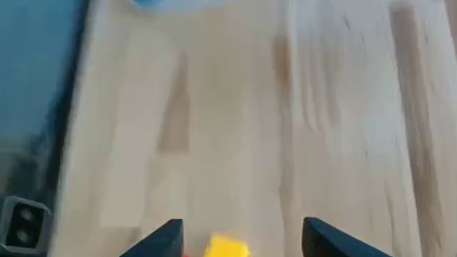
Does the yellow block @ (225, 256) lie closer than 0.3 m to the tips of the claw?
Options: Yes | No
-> Yes
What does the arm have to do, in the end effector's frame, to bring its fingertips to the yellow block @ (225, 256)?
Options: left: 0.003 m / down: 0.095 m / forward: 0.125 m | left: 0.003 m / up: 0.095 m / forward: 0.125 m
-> left: 0.003 m / down: 0.095 m / forward: 0.125 m
